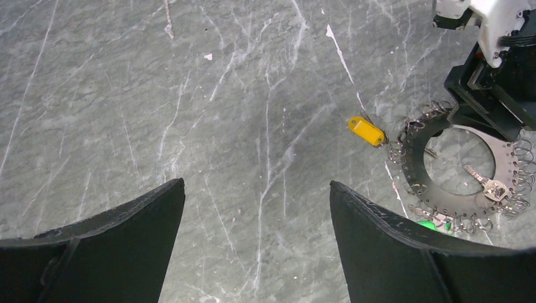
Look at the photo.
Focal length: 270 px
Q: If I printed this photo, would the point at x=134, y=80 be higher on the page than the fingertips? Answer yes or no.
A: Yes.
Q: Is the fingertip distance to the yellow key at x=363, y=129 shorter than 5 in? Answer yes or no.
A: no
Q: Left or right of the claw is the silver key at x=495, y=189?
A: The silver key at x=495, y=189? right.
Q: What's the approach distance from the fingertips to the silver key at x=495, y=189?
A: I'd say 3.7 in.
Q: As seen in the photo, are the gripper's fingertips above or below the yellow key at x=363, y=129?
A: In the photo, the gripper's fingertips are below the yellow key at x=363, y=129.
